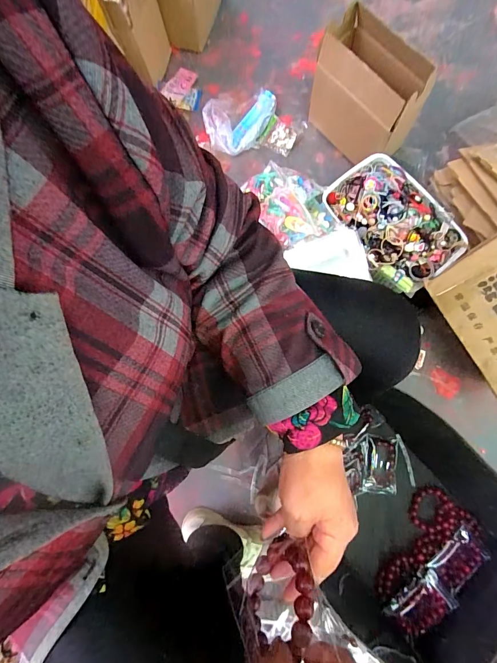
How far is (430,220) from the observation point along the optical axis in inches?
28.68

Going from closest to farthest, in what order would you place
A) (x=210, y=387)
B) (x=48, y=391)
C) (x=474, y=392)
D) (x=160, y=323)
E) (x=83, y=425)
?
(x=48, y=391)
(x=83, y=425)
(x=160, y=323)
(x=210, y=387)
(x=474, y=392)

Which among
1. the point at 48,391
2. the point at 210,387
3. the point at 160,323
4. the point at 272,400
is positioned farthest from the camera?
the point at 210,387

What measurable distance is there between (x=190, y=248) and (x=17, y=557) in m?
0.204

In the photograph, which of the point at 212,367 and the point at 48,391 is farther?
the point at 212,367

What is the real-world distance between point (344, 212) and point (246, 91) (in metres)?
0.516

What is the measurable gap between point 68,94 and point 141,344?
5.11 inches

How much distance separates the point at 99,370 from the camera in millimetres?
202

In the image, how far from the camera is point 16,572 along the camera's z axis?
0.197 metres

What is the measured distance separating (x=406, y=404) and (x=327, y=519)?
1.452 ft

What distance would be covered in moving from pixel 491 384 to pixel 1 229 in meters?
0.783

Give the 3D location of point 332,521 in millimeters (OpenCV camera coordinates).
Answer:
(64, 145, 263)

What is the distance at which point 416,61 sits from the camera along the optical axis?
0.724m

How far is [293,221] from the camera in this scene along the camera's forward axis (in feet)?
1.994

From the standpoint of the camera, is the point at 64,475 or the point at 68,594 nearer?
the point at 64,475

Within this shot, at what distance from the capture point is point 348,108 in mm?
757

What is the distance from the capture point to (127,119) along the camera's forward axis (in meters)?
0.156

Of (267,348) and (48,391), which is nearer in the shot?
(48,391)

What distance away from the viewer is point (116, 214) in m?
0.180

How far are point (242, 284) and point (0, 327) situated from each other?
0.616 feet

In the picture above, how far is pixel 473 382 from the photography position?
2.545ft

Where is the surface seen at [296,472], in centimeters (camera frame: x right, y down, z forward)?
(3.8, 11.2, 27.3)

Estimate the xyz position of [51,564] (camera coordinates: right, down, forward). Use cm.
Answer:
(-12.5, 14.8, 21.8)
